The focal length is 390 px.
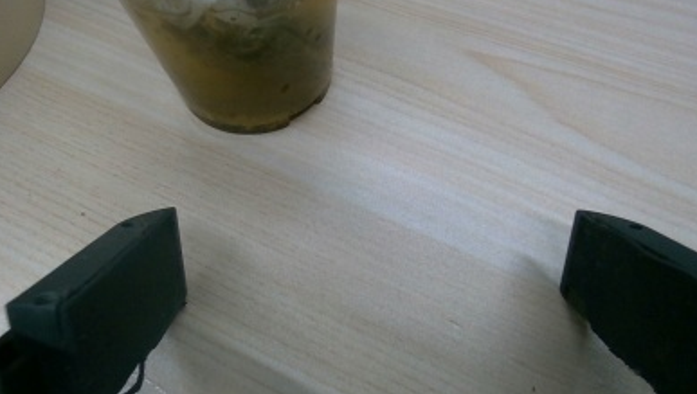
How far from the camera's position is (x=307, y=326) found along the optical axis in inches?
3.65

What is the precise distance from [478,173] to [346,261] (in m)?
0.05

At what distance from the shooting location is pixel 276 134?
4.63 inches

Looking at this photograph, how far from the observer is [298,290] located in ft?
0.32

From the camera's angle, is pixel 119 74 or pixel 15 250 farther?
pixel 119 74

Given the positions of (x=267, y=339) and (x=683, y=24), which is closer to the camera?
(x=267, y=339)

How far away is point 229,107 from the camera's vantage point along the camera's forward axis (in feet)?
0.35

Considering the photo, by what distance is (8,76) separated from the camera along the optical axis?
124 millimetres

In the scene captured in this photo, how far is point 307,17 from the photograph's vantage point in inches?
3.64

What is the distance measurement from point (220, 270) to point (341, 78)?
0.235 feet

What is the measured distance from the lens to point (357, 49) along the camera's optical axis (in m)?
0.14

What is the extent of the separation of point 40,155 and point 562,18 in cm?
18.0

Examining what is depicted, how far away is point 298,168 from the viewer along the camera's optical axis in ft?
0.37

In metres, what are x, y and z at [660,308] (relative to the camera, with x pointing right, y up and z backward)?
(0.050, -0.018, -0.064)

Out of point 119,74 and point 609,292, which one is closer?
point 609,292

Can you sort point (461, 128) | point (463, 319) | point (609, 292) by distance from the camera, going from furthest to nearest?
point (461, 128) > point (463, 319) > point (609, 292)

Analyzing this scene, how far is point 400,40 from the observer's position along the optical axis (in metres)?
0.14

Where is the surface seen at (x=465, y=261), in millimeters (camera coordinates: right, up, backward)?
(30, -17, -101)

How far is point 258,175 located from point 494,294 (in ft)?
0.23

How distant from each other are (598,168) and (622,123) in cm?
2.0

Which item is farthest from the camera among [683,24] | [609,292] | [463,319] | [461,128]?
[683,24]

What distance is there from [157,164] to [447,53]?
0.10m

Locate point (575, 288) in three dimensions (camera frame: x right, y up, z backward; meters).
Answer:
(0.051, -0.021, -0.090)
